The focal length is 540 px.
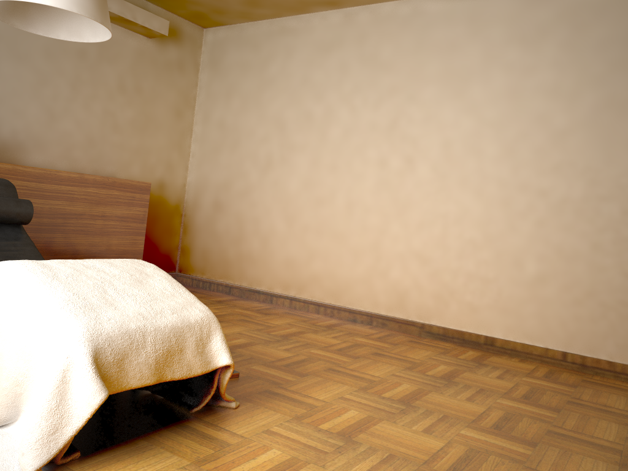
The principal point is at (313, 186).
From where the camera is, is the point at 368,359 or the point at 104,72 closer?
the point at 368,359

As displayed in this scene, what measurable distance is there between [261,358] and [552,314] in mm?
1831

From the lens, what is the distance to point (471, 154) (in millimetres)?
3731

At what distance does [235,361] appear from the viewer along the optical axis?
8.91 feet

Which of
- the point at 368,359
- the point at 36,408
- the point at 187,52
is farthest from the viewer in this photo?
the point at 187,52

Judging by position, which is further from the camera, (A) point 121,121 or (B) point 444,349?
(A) point 121,121

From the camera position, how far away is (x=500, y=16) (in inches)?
146

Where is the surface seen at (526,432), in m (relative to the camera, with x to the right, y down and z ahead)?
(0.84, 0.97, 2.14)

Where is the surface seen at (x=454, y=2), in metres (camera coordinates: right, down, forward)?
(1.02, -1.33, 3.91)

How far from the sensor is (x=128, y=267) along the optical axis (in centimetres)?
208

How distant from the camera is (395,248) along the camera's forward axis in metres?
3.97

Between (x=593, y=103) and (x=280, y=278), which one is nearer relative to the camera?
(x=593, y=103)

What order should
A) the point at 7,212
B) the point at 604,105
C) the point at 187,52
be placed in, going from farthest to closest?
the point at 187,52
the point at 604,105
the point at 7,212

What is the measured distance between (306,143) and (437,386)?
2381 mm

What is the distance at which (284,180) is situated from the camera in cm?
458

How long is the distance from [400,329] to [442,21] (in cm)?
225

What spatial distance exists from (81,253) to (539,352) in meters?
3.13

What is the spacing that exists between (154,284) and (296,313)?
7.51ft

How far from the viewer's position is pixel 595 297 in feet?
10.6

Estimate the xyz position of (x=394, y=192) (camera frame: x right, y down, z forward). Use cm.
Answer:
(59, 4, 402)

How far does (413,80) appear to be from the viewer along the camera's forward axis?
13.2 feet

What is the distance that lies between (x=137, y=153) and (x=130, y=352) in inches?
130

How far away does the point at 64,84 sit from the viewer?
4.13m
